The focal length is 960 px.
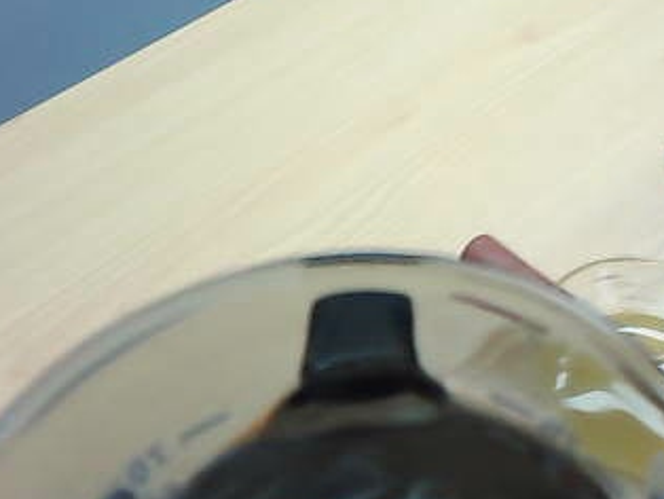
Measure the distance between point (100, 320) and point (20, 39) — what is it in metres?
1.339

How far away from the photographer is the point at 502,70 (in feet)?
1.652

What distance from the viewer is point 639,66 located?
0.477 metres

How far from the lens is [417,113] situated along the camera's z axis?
49.7 centimetres

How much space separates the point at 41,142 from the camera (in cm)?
56.4

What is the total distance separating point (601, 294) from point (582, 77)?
0.148 meters

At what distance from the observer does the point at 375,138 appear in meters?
0.491

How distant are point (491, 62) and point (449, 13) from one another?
0.060 m

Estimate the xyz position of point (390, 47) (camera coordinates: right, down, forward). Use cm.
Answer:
(3.2, -11.6, 54.4)

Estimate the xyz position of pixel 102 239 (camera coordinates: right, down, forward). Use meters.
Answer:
(-0.110, -0.006, 0.491)

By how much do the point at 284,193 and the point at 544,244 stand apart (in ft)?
0.448

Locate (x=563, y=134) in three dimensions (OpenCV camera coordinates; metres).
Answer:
(0.112, -0.056, 0.456)

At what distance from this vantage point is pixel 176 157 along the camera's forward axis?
1.716ft

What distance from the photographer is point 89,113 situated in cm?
57.3

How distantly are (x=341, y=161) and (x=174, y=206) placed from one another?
0.280 ft

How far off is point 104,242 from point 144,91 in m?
0.122

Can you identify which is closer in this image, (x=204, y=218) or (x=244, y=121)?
(x=204, y=218)

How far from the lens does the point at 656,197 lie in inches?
16.21

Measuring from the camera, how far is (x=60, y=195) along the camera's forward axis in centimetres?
52.4
